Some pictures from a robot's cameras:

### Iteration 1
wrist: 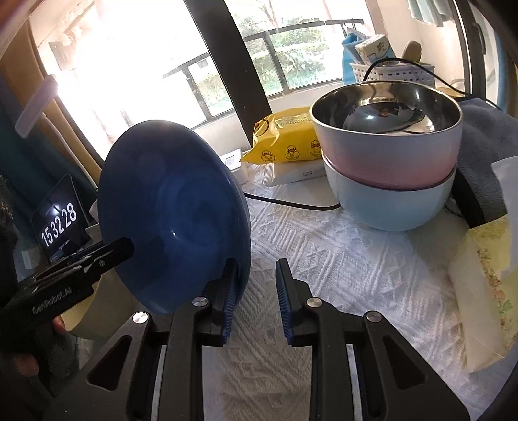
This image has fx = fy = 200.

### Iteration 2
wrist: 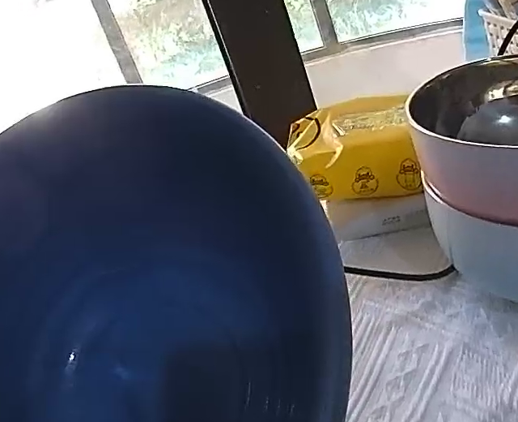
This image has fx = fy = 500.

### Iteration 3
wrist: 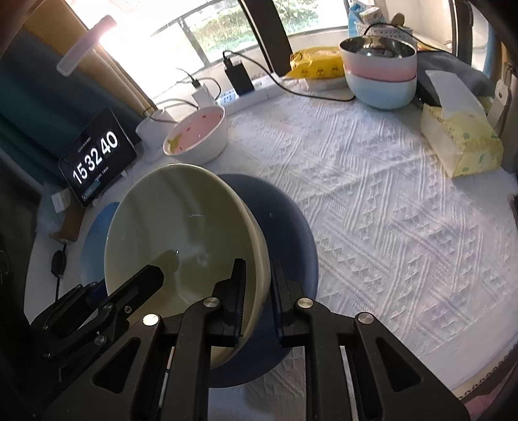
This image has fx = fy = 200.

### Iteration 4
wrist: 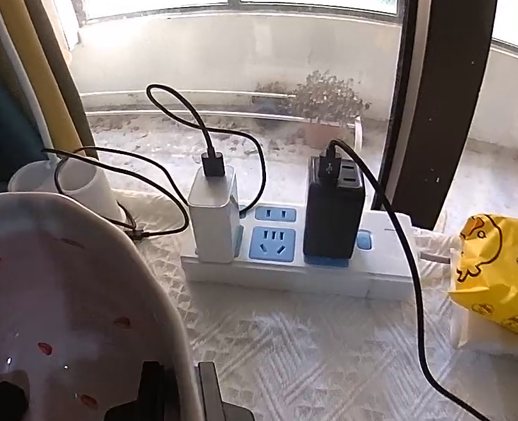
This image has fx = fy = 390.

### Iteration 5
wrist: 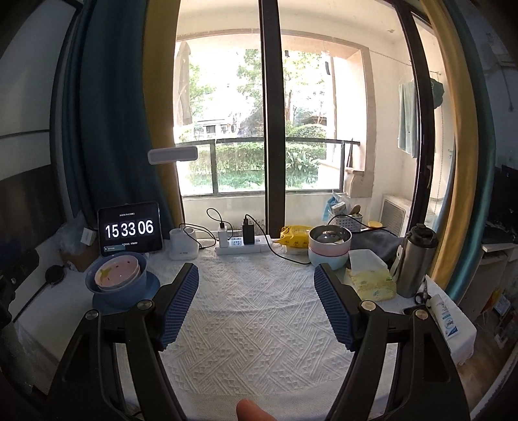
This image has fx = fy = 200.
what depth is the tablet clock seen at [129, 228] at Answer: It's roughly 59.2 centimetres from the lens.
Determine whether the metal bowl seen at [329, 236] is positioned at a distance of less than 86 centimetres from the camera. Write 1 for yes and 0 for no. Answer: 1
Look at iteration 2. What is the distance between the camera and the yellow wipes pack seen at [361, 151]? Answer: Roughly 30.7 centimetres from the viewpoint.
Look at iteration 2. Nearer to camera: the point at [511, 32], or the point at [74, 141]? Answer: I'd say the point at [74, 141].
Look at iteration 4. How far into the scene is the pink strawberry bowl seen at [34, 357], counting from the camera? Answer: Depth: 12.4 centimetres.
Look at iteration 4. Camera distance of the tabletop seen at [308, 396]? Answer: Around 24.1 centimetres.
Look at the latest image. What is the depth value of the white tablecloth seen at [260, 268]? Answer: Somewhere near 56.0 centimetres.
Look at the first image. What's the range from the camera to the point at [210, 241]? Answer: Somewhere near 18.6 centimetres.
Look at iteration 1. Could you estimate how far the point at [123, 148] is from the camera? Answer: About 13.2 centimetres from the camera.
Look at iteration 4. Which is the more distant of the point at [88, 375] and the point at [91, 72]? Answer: The point at [91, 72] is further away.
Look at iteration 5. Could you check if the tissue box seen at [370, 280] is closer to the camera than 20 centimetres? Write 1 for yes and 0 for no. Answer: 0
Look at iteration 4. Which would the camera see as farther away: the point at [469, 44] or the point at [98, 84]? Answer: The point at [98, 84].
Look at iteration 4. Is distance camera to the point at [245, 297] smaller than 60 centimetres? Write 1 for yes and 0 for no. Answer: 1
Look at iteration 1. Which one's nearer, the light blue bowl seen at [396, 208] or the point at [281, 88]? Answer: the light blue bowl seen at [396, 208]
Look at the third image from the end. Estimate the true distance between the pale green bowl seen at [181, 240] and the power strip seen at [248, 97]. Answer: Roughly 32.3 centimetres in a straight line.
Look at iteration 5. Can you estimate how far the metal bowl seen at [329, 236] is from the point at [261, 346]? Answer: roughly 35.1 centimetres
